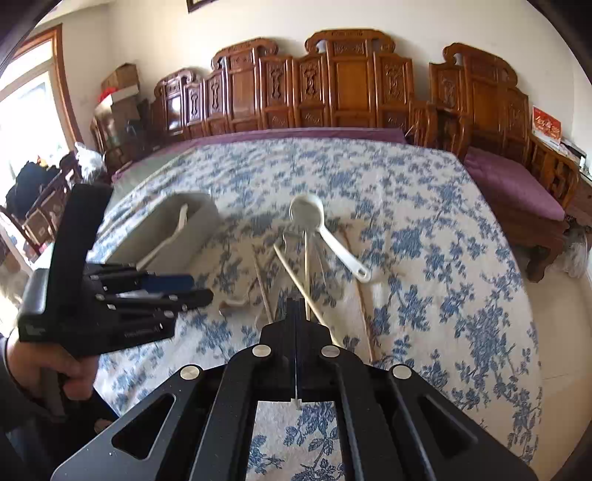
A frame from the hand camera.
<question>Tell me the distance from the viewpoint to pixel 171,108. Give it in centimetres.</question>
<answer>146.2</answer>
<question>Quick one: depth of pixel 445,263 in centimetres?</question>
<answer>25.9</answer>
<question>What's farther from the viewpoint: pixel 474,321 or pixel 285,436?</question>
<answer>pixel 474,321</answer>
<question>whether pixel 242,330 is farther from the viewer than pixel 279,276</question>
<answer>no</answer>
